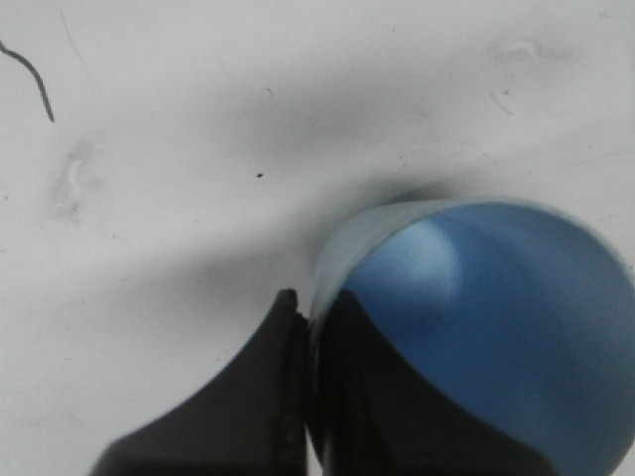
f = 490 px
> Kindly provide the distance between the point at (489, 196) and the point at (435, 74). (Unit: m) Digits only.
0.050
> Estimate how far from the lens the point at (584, 220) is. (Unit: m) Digits only.
0.187
> please estimate depth for the point at (435, 74)
(Unit: m) Digits only.
0.181
